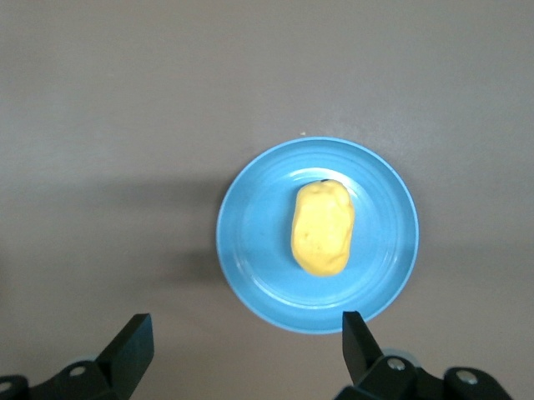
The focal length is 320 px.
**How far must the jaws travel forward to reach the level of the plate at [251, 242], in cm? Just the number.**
16.9

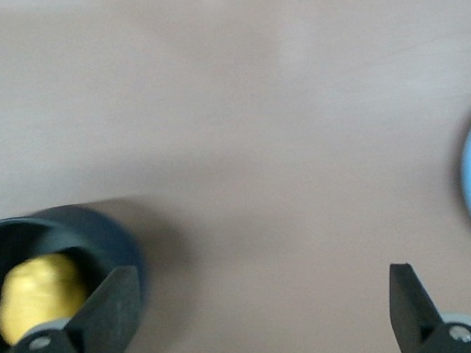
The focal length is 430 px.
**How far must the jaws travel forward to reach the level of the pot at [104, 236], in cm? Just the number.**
21.2

